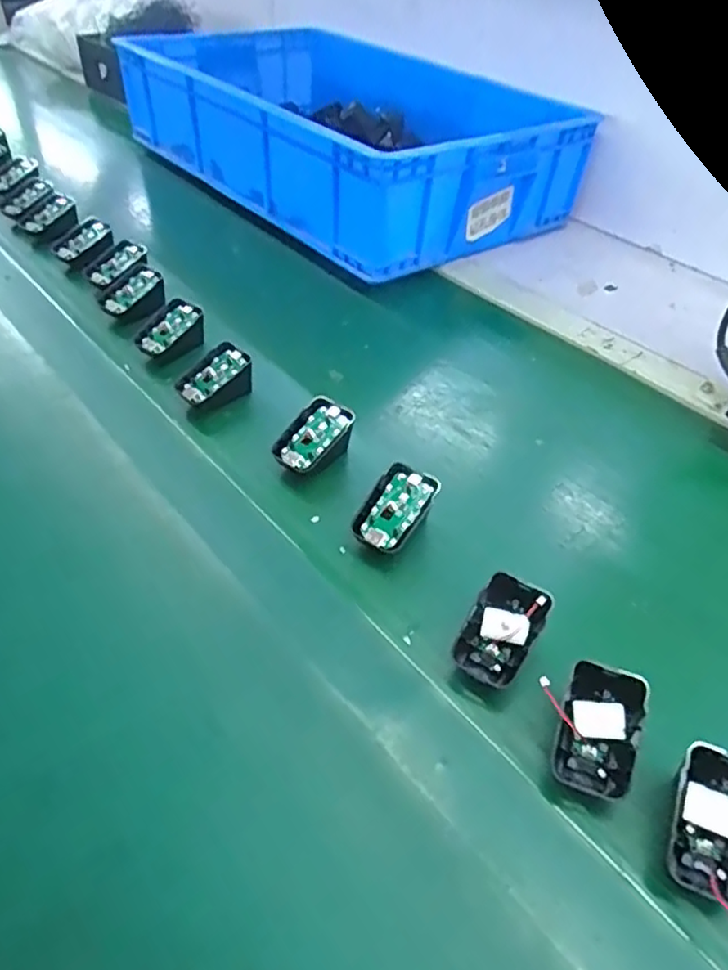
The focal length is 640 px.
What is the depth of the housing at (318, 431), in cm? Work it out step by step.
Opposite edges: (345, 406), (287, 470)
True size ≈ 7.2 cm
Apparent size = √((345 - 287)² + (470 - 406)²) = 86 px
Depth = focal length × true size / apparent size = 640 × 7.2 / 86 = 53.6 cm
